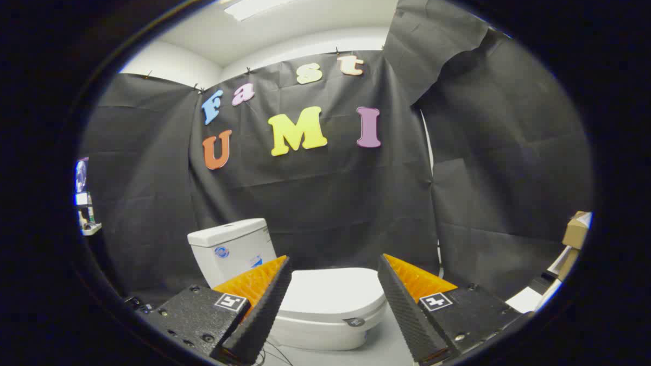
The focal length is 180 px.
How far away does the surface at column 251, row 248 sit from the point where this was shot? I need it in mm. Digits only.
601
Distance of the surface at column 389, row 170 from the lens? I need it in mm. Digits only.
1075
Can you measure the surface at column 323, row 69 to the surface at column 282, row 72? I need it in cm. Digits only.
36.9
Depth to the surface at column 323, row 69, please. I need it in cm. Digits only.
115.7
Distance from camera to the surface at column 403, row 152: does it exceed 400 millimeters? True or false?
true
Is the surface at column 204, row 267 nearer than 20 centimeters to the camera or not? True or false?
false
